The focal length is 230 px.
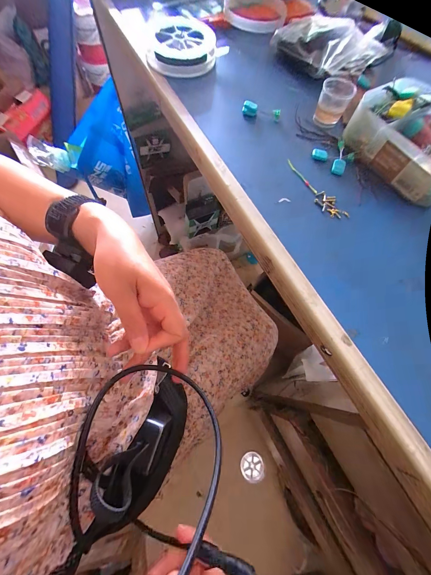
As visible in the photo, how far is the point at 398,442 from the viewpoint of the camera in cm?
17.7

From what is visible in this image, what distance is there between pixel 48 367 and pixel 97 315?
0.228 ft

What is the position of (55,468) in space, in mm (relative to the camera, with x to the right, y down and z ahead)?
(-101, 114, 144)

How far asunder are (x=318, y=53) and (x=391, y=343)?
48.6 centimetres

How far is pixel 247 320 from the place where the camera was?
1.610 ft

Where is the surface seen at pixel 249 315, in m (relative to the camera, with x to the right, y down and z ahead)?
(0.076, 0.061, 0.500)

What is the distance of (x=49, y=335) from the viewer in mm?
175

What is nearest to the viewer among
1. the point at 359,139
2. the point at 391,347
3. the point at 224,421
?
the point at 359,139

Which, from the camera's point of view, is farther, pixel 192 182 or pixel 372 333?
pixel 192 182

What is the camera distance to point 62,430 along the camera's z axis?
0.155 meters

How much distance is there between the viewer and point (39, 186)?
250mm

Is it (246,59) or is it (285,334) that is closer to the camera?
(246,59)

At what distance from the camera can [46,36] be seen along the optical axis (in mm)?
1286

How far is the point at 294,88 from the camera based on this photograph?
345 millimetres

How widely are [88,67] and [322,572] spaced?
272.3 centimetres

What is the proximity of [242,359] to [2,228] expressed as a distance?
0.389 meters

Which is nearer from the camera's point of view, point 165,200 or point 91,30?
point 165,200

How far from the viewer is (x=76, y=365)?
0.187 m

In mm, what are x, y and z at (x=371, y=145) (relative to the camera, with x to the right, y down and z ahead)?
(185, -169, 270)

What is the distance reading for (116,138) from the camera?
81.9cm

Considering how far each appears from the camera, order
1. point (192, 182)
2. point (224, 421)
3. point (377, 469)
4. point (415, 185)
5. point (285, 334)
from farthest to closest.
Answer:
point (224, 421) > point (285, 334) > point (192, 182) > point (377, 469) > point (415, 185)

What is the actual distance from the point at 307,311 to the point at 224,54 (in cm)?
41.9

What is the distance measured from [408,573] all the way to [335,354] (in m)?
0.499
